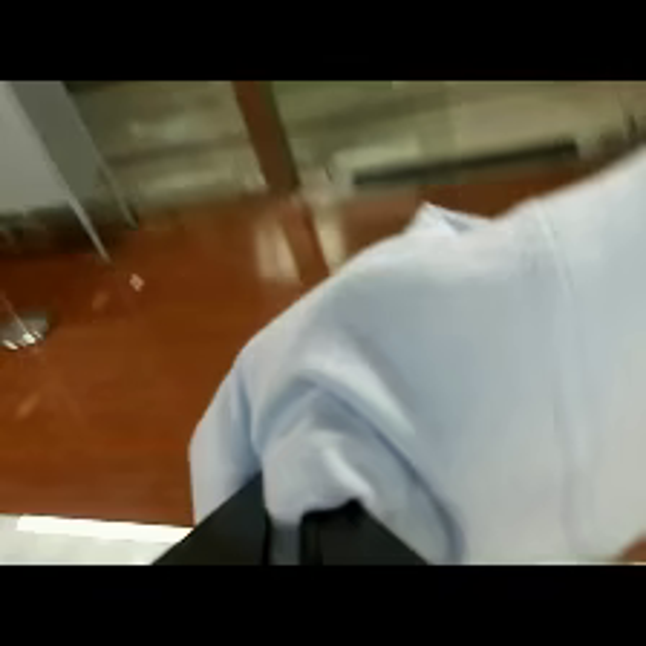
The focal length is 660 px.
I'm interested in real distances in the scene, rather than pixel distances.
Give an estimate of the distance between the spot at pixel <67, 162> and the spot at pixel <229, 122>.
About 1.7 ft.
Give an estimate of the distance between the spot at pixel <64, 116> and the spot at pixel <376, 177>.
About 3.1 ft.
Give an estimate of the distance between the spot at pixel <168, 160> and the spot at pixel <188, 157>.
About 0.2 ft.
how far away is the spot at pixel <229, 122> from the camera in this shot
About 6.5 ft.
